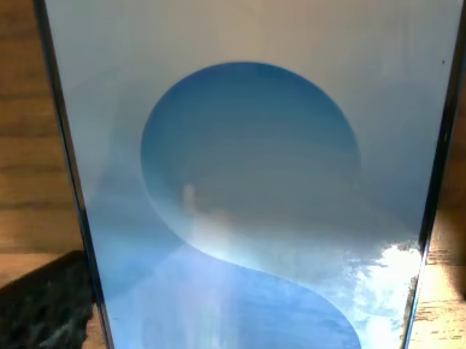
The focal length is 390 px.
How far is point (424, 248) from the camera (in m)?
0.088
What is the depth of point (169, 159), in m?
0.078
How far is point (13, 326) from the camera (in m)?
0.069
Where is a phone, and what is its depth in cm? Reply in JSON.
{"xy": [255, 41], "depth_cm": 6.8}
